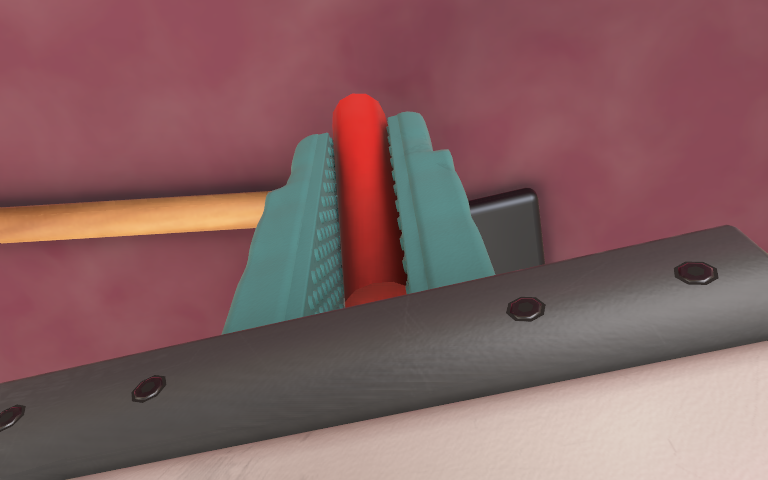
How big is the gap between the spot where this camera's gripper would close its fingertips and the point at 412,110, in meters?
0.06

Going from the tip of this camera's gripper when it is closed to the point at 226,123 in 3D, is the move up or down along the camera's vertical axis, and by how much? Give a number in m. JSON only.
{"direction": "up", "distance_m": 0.021}

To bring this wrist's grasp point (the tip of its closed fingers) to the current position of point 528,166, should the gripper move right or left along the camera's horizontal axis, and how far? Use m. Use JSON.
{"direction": "right", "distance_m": 0.070}

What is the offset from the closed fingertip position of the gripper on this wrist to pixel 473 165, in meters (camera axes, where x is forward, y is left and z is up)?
(0.062, -0.045, 0.006)

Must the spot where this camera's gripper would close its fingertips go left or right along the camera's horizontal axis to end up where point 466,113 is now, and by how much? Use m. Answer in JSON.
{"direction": "right", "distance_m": 0.040}

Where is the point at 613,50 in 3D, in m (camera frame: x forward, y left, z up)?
(0.222, -0.092, 0.076)

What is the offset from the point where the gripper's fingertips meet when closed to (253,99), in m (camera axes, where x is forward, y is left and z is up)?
(0.043, 0.048, 0.030)

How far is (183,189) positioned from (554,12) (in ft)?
0.56

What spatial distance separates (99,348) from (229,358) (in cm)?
25.6

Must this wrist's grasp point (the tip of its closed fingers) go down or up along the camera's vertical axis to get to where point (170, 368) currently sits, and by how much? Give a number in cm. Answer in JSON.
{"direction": "down", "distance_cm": 4.5}

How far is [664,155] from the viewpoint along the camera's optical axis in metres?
0.25

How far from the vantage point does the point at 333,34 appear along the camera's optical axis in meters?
0.21

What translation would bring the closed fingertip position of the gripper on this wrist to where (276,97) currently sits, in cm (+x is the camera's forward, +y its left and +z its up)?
(4.3, 3.8, 3.1)

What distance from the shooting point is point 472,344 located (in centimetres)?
6.6

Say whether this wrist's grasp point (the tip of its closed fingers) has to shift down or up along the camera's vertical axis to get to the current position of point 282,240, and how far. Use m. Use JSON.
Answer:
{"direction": "down", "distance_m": 0.027}

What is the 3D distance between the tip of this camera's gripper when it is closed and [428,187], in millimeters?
62

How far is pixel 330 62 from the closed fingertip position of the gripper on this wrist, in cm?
5.9

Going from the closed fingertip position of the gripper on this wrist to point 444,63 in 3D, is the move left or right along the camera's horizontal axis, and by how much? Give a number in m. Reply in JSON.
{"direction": "right", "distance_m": 0.030}

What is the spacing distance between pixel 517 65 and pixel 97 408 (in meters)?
0.20

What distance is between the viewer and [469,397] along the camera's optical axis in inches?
2.43
